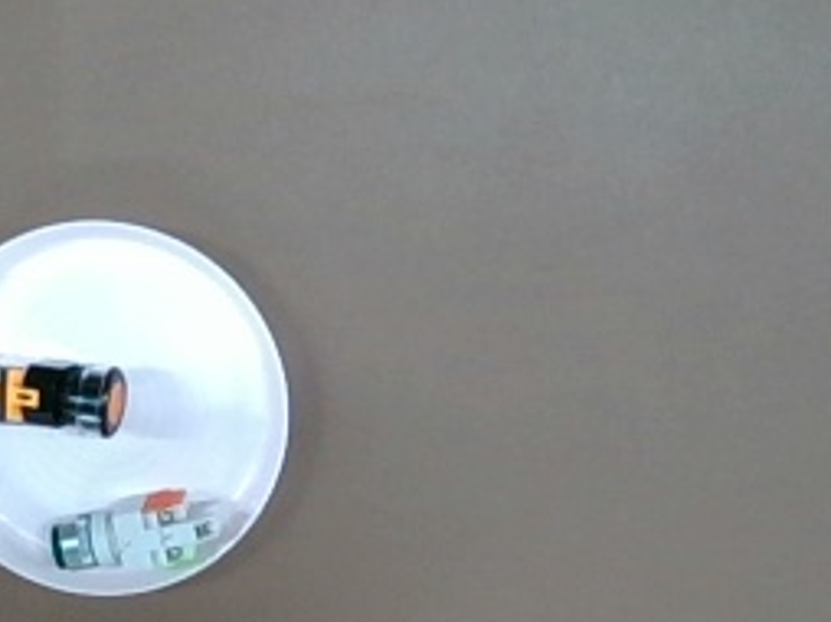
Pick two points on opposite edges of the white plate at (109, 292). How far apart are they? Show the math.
Real size ≈ 18.3 cm
Edge pixels: (99, 220), (99, 594)
Size in the image = 594 − 220 = 374 px
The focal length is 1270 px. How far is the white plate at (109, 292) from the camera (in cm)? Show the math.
Depth = focal length × real size ÷ size in the image = 1270 × 18.3 ÷ 374 = 62.1 cm
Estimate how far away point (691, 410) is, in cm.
62.7
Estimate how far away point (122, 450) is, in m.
0.631
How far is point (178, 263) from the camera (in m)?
0.604
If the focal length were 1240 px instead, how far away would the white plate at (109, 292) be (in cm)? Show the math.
Depth = focal length × real size ÷ size in the image = 1240 × 18.3 ÷ 374 = 60.7 cm
